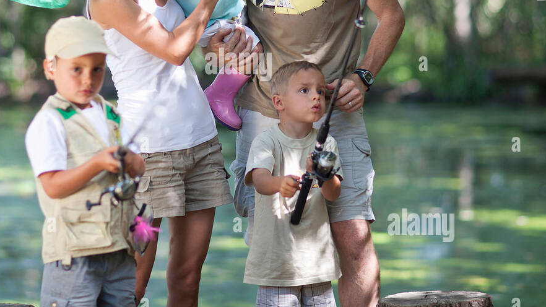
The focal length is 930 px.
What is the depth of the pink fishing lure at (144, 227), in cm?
292.2
